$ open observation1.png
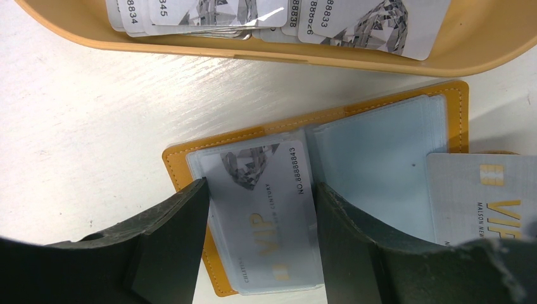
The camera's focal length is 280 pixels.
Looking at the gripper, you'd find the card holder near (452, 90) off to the right in this shot.
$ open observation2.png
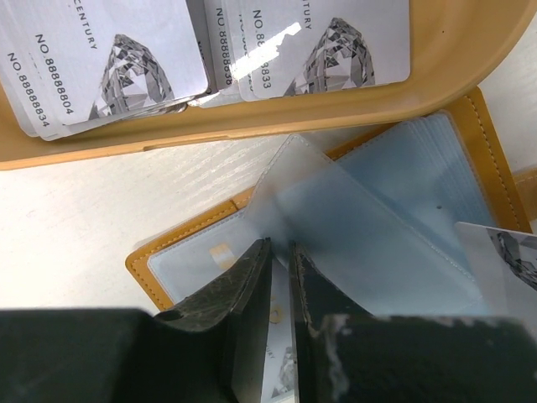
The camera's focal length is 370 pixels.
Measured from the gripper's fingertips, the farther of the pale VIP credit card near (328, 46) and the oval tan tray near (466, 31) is the oval tan tray.
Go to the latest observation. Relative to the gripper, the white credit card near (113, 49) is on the left.
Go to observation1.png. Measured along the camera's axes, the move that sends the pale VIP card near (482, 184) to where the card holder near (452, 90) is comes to 0.013 metres left, 0.046 metres up and 0.002 metres forward.
